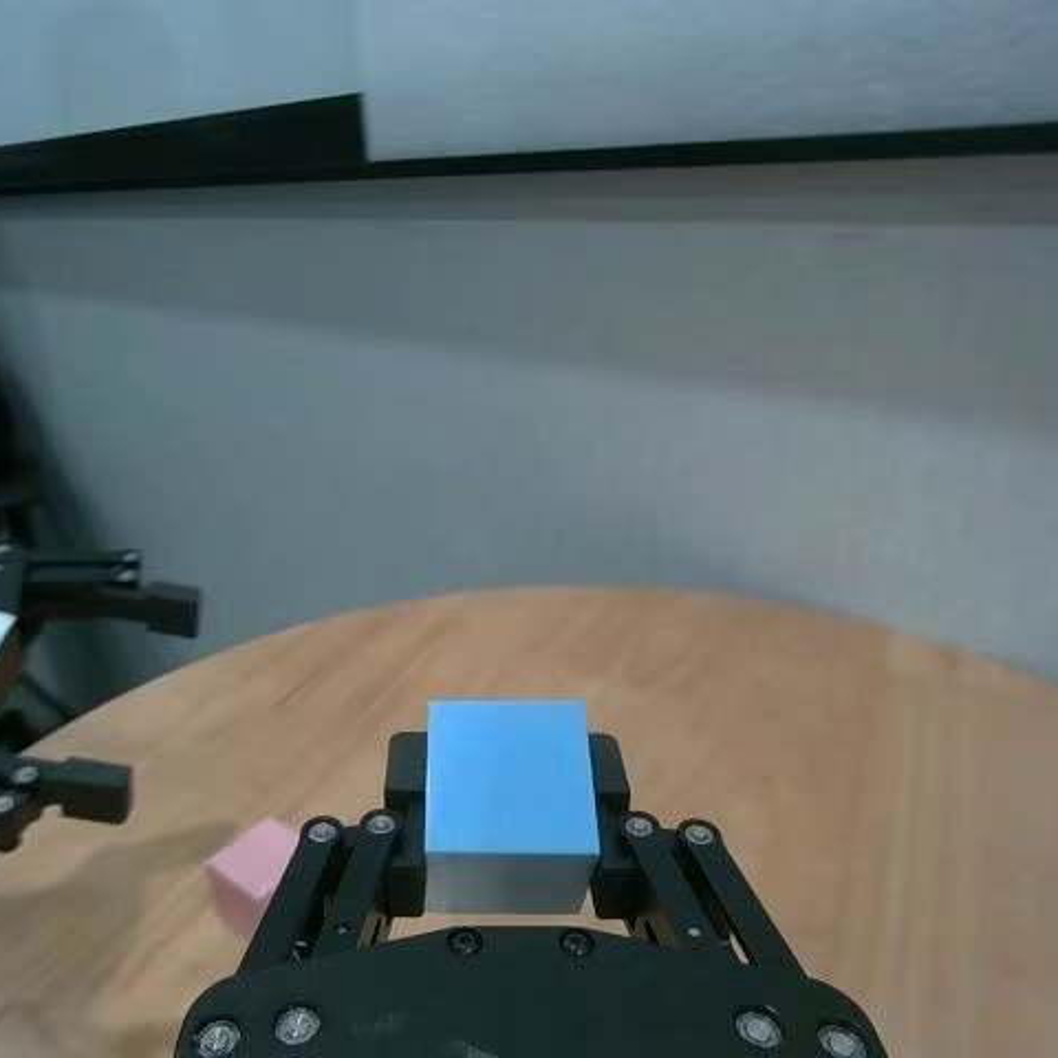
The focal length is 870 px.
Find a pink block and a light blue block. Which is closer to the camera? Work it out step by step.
Pink block: pixel (247, 869), depth ≈ 30.6 cm
Light blue block: pixel (512, 803), depth ≈ 13.9 cm
Depths: 13.9 < 30.6
Answer: light blue block
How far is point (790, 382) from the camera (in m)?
0.466
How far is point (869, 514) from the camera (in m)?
0.461
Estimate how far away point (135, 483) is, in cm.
112.4
